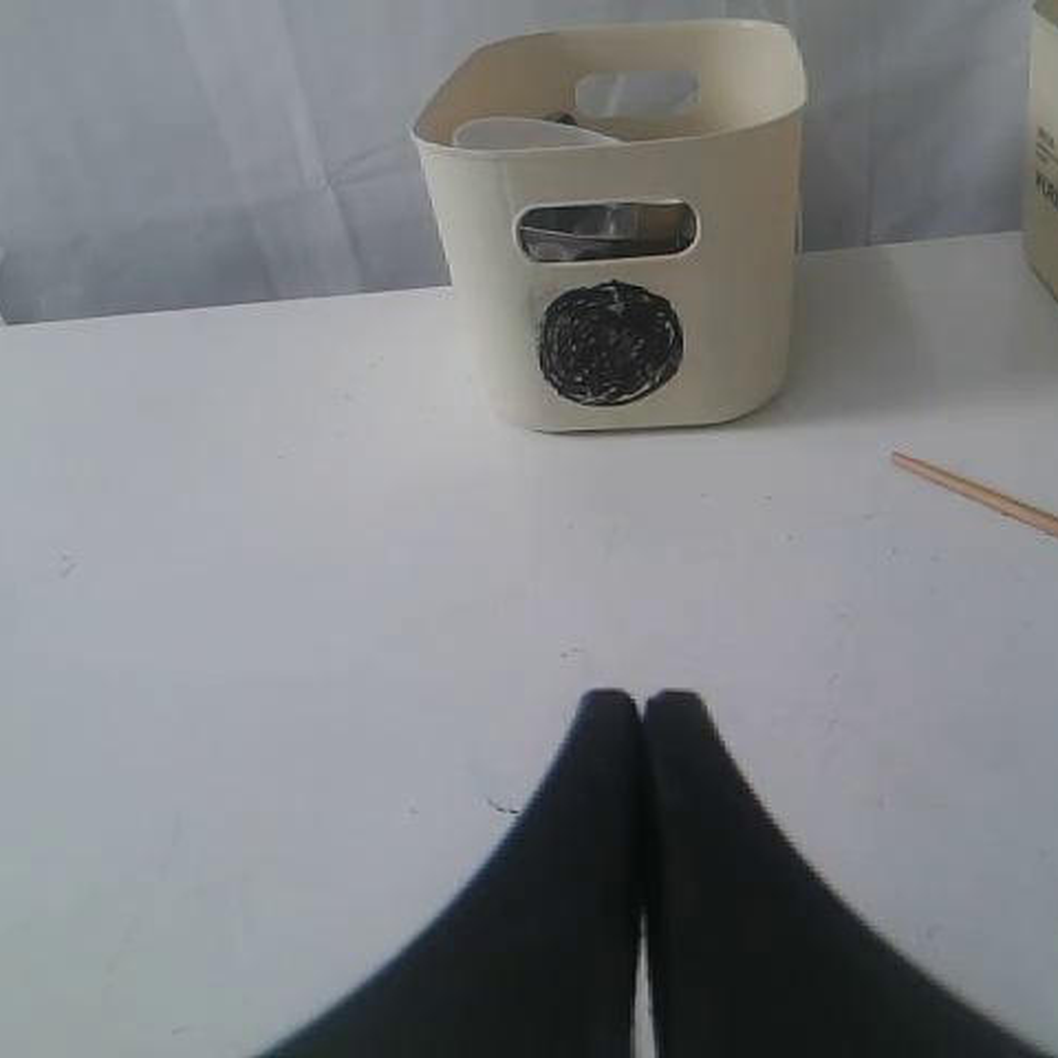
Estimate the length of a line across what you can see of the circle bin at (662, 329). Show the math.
Physical size ≈ 15.7 cm
Edge pixels: (441, 238), (796, 216)
Size in the image = √((796 − 441)² + (238 − 216)²) = 356 px
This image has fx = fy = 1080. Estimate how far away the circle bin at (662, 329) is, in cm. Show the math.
Distance from the camera = focal length × physical size / size in the image = 1080 × 15.7 / 356 = 47.6 cm
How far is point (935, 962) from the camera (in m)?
0.279
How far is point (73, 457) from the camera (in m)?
0.561
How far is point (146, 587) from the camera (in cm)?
45.6
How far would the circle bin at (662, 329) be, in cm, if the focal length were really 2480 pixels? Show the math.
Distance from the camera = focal length × physical size / size in the image = 2480 × 15.7 / 356 = 109.4 cm
